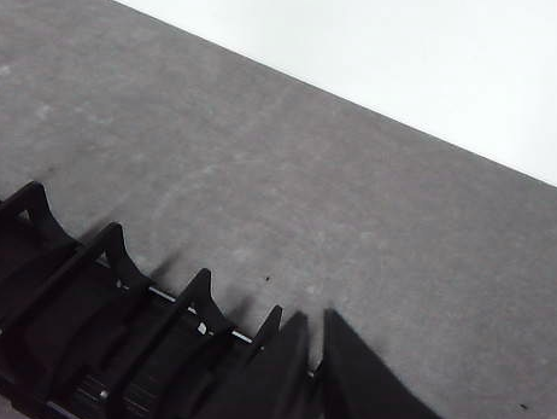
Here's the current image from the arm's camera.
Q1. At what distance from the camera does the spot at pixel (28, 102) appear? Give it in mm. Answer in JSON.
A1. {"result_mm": 573}

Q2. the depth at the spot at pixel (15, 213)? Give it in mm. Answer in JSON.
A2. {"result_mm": 400}

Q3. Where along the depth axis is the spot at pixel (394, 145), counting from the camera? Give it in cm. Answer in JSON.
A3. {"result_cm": 61.2}

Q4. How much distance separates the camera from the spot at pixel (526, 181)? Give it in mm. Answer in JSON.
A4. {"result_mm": 603}

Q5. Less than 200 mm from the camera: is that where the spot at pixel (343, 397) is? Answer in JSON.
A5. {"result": true}

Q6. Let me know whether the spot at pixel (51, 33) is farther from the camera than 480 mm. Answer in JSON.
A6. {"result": true}

